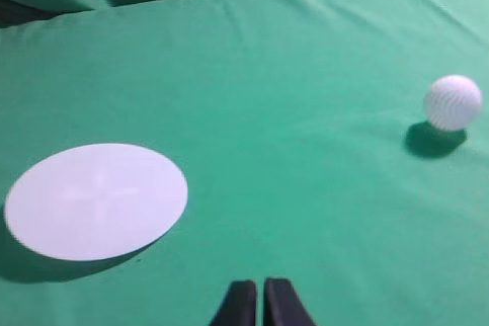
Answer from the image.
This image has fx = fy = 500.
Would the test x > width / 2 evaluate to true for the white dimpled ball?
yes

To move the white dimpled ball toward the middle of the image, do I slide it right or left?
left

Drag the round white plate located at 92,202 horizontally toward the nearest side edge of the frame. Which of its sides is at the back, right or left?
right

